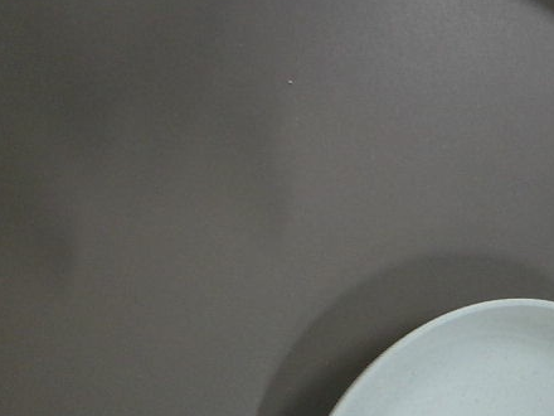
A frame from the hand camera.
**depth of the surface at [490, 56]
(Unit: m)**
About 0.270 m from the camera.

**At what distance from the camera does the surface at [142, 138] appear? (Unit: m)**
Depth: 0.235 m.

**How far into the scene is the surface at [344, 56], counting from the camera? (Unit: m)**
0.254 m from the camera.

